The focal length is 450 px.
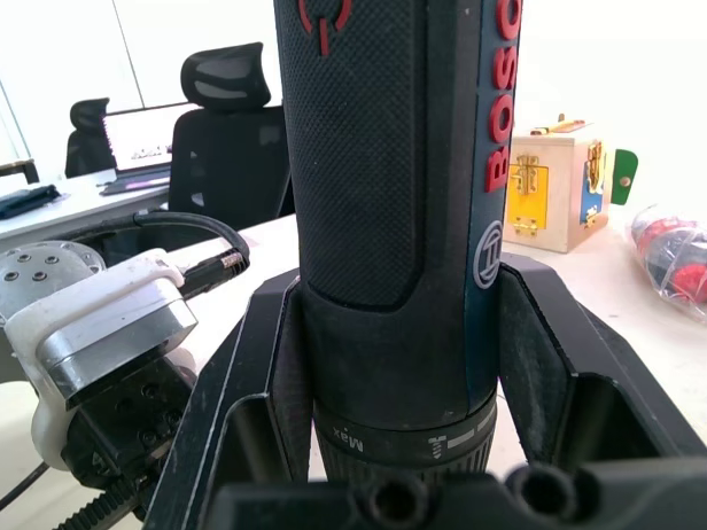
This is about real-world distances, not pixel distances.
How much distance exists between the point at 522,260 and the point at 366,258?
0.032 metres

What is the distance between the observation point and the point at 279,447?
0.216ft

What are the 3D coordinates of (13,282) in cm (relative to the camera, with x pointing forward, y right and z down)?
(18.2, -13.8, 0.7)

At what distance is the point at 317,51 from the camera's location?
6.2 cm

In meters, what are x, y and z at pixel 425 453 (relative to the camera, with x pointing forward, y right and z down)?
(0.084, 0.013, 0.035)

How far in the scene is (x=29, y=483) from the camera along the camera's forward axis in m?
0.243

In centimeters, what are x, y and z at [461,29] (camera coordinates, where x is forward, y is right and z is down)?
(5.8, 1.4, -3.1)

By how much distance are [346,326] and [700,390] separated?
300 mm

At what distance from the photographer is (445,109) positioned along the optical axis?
0.201 feet

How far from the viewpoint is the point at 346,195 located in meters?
0.068

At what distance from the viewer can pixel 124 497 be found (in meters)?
0.162

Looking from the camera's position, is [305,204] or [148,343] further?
[148,343]

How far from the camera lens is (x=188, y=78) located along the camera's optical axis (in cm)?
112.3

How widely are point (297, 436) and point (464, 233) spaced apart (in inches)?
1.70

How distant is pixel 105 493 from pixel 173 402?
49 mm

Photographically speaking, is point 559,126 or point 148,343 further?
point 559,126

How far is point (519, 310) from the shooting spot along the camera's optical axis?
0.248 feet

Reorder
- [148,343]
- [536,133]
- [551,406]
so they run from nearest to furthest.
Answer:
[551,406] → [148,343] → [536,133]

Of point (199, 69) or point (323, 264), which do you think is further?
point (199, 69)

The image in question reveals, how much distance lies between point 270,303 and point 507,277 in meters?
0.043

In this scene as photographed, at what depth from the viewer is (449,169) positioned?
0.211ft

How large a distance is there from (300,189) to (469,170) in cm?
2.7

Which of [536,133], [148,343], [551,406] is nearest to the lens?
[551,406]
